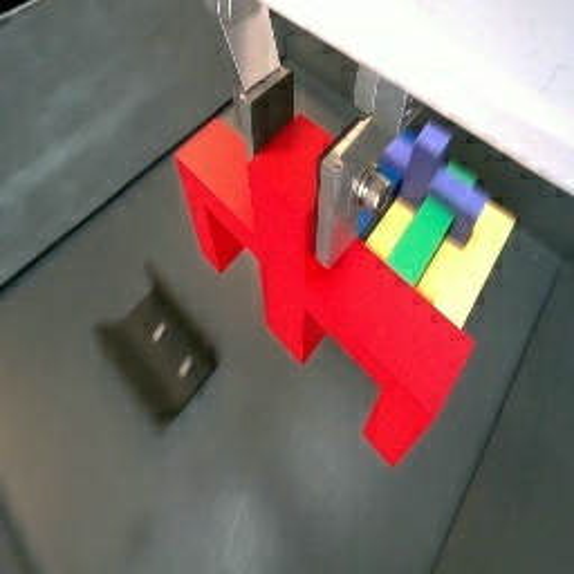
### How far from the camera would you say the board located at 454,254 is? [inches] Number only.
16.8

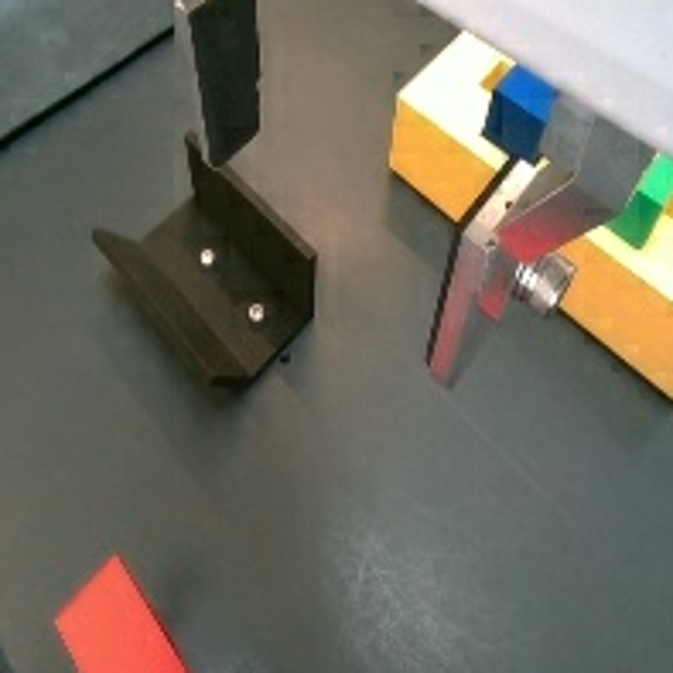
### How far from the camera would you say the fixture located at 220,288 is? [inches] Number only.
14.1

